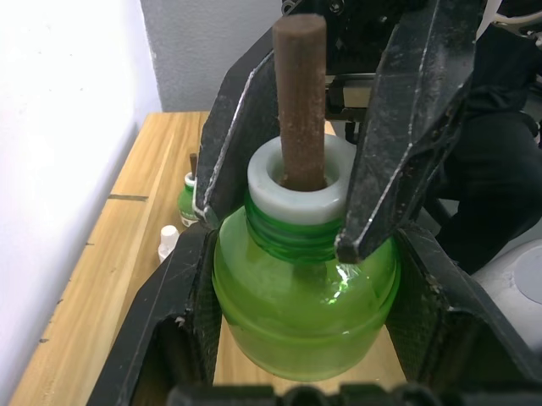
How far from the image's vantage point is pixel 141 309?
0.200 ft

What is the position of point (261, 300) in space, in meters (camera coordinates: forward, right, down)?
(0.066, -0.002, 0.020)

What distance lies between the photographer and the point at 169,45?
2.071ft

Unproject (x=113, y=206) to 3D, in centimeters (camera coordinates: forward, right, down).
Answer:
(36.4, -17.0, 0.6)

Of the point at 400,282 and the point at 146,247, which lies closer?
the point at 400,282

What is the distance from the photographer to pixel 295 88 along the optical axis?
2.04 inches

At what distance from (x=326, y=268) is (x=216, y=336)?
0.030 metres

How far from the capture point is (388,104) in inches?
2.44

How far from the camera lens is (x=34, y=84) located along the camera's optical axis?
27.8 centimetres

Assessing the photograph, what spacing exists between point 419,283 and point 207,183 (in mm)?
47

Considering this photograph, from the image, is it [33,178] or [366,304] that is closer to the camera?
[366,304]

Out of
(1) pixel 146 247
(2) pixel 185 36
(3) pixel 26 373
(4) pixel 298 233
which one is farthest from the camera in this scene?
(2) pixel 185 36

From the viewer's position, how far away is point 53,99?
0.305 m

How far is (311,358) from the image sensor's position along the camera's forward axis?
0.233 feet

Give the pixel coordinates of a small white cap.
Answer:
(168, 242)

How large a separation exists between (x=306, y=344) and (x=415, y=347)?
22 mm

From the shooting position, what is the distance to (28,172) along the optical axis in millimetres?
267

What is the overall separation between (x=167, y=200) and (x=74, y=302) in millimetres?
139
